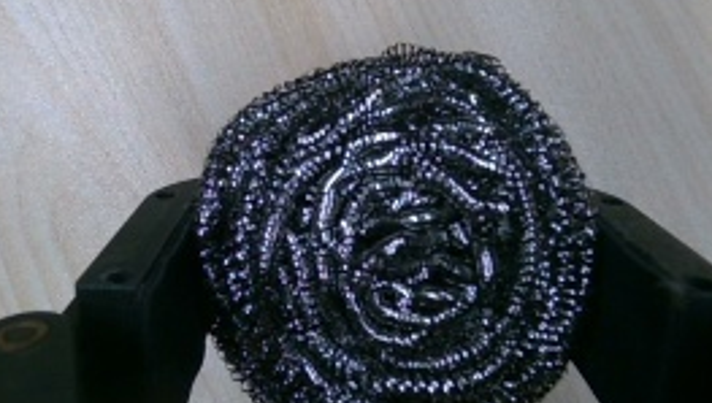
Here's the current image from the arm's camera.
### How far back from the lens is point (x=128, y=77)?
12.0 cm

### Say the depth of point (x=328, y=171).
6.4 cm

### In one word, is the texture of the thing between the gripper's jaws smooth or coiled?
Coiled

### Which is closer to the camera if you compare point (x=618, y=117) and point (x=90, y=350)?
point (x=90, y=350)

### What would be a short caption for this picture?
Metal scourer between black gripper jaws

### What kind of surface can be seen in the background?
It is a pale surface with a light wood grain.

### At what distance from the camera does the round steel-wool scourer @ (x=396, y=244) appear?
6.3 cm

